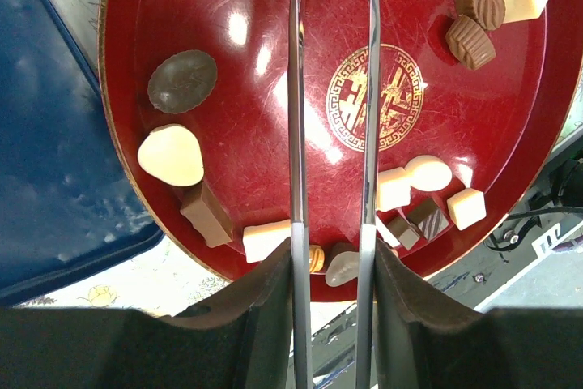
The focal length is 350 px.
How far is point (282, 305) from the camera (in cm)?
10.5
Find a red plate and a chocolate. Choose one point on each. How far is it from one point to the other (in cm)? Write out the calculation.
Red plate: at (479, 117), depth ~ 26.4 cm
Chocolate: at (202, 211), depth ~ 20.0 cm
Offset in the image plane ~ 19.8 cm
Depth offset = 26.4 - 20.0 = 6.4 cm
Straight-line distance = sqrt(offset in the image plane**2 + depth offset**2) = sqrt(19.8**2 + 6.4**2) = 20.8 cm
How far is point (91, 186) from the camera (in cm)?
19.5
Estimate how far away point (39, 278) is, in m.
0.21
